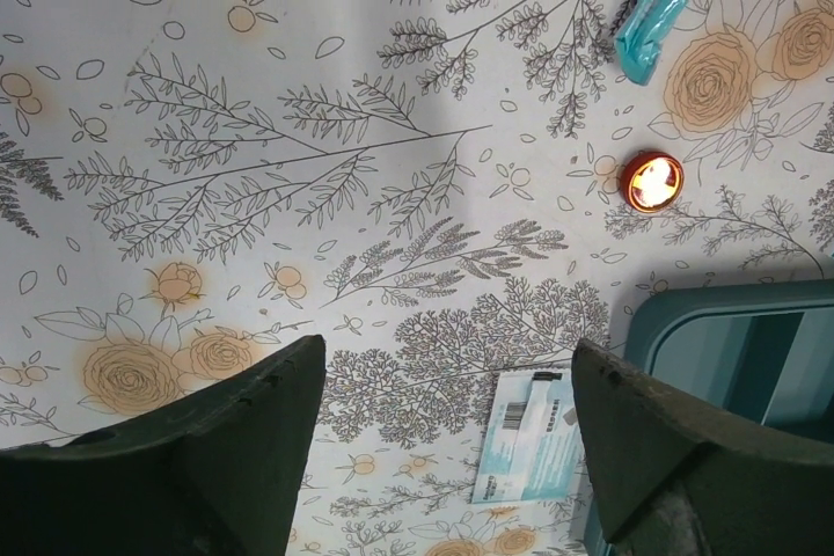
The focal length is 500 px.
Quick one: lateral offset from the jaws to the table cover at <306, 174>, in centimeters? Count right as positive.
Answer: -5.5
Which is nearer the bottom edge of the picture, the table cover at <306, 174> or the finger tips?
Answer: the finger tips
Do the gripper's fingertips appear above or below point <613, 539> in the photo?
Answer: above
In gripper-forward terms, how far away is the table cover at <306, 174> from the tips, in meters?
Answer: 0.075
